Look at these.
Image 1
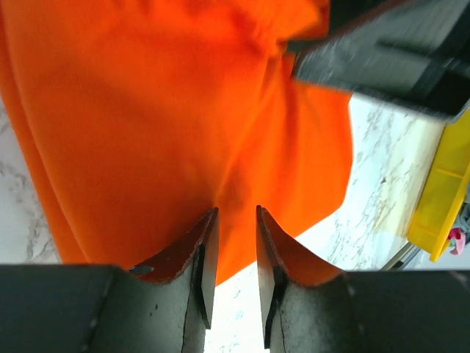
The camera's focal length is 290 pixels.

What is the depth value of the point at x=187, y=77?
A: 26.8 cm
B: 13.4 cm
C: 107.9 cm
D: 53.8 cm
B

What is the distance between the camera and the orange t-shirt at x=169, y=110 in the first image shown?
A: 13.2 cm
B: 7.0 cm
A

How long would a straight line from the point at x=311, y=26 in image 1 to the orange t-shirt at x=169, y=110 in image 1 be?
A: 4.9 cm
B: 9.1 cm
B

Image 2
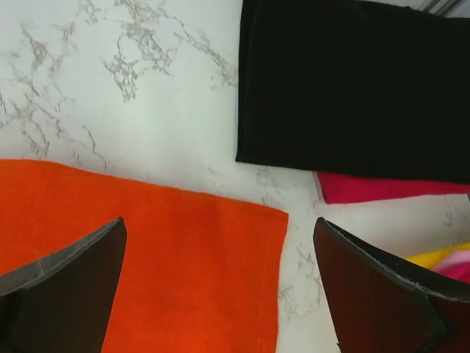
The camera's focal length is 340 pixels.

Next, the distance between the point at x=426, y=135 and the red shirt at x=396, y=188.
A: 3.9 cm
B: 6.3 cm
B

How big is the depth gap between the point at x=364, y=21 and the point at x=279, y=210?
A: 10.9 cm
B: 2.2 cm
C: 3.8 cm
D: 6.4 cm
D

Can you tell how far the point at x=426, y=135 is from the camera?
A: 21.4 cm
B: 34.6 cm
B

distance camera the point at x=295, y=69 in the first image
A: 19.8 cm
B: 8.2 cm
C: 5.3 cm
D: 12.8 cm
D

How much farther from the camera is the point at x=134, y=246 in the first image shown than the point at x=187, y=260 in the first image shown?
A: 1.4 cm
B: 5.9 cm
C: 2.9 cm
B

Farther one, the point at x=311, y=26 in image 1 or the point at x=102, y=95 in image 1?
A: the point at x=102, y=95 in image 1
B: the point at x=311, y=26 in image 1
B

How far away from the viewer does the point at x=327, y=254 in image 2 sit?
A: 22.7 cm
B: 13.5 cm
B

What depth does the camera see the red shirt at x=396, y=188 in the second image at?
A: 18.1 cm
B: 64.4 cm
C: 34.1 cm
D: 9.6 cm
C

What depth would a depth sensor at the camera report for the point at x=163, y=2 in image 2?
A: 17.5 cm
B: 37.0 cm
B

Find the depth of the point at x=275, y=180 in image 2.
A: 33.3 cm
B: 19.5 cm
A

